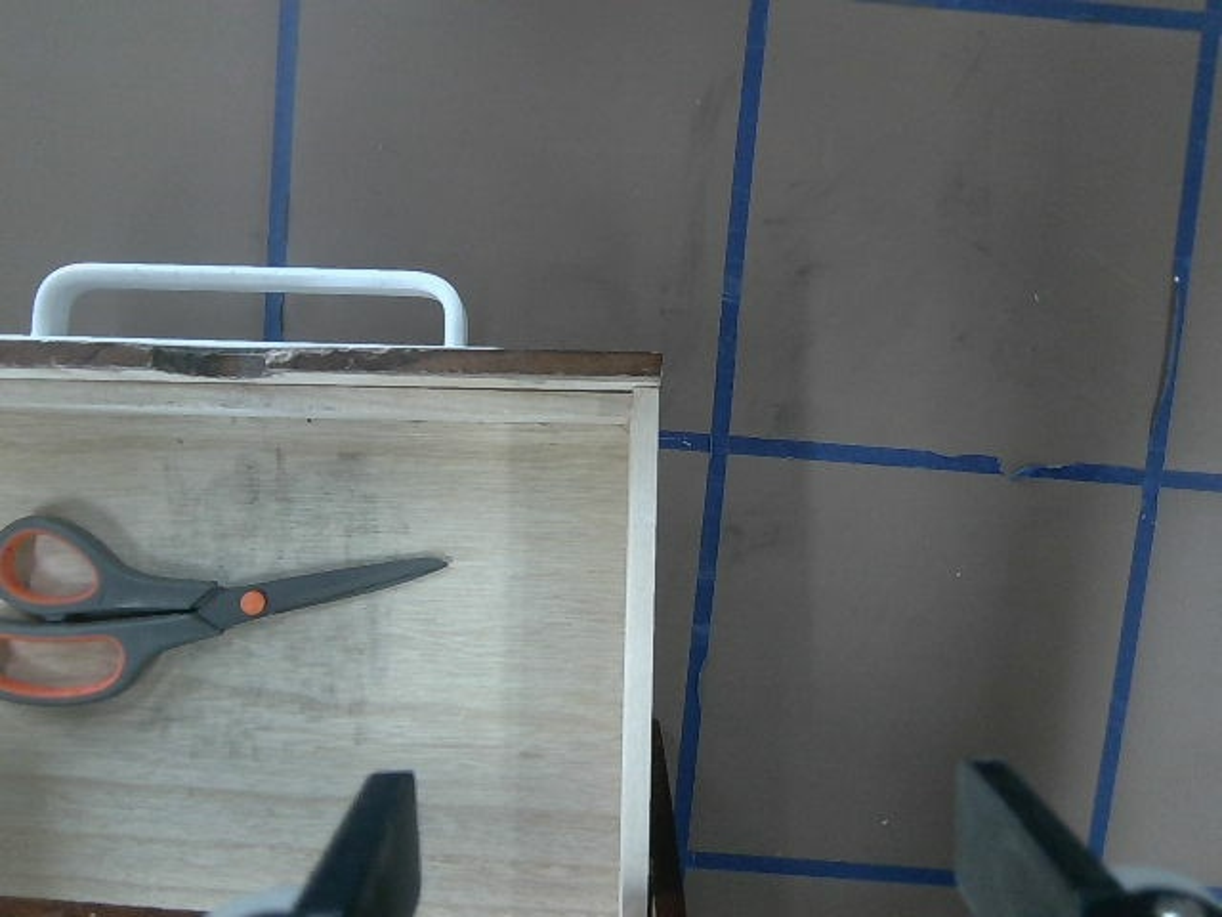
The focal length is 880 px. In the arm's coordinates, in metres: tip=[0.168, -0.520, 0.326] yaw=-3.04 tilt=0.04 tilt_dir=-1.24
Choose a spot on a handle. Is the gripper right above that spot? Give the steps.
Handle: at (69, 281)
Spot straight below the gripper: (654, 593)
Gap right in the picture ~ -0.224 m
Gap up in the picture ~ 0.121 m
Picture right, in the arm's axes = (cos(yaw), sin(yaw)) = (cos(-3.04), sin(-3.04)) = (-0.995, -0.101)
Picture up, in the arm's axes = (-sin(yaw), cos(yaw)) = (0.101, -0.995)
Move = gap right * picture right + gap up * picture up = -0.224 * (-0.995, -0.101) + 0.121 * (0.101, -0.995) = (0.235, -0.098) m
Goal = tip + move = (0.168, -0.520) + (0.235, -0.098) = (0.403, -0.618) m
Distance to move = sqrt(0.235**2 + (-0.098)**2) = 0.255 m
Lined up (within 0.02 m)? 0.255 >= 0.02, so no
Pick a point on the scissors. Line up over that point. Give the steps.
Scissors: at (107, 616)
Spot straight below the gripper: (654, 593)
Gap right in the picture ~ -0.223 m
Gap up in the picture ~ -0.012 m
Picture right, in the arm's axes = (cos(yaw), sin(yaw)) = (cos(-3.04), sin(-3.04)) = (-0.995, -0.101)
Picture up, in the arm's axes = (-sin(yaw), cos(yaw)) = (0.101, -0.995)
Move = gap right * picture right + gap up * picture up = -0.223 * (-0.995, -0.101) + (-0.012) * (0.101, -0.995) = (0.221, 0.034) m
Goal = tip + move = (0.168, -0.520) + (0.221, 0.034) = (0.389, -0.486) m
Distance to move = sqrt(0.221**2 + 0.034**2) = 0.224 m
Lined up before the move (within 0.02 m)? 0.224 >= 0.02, so no
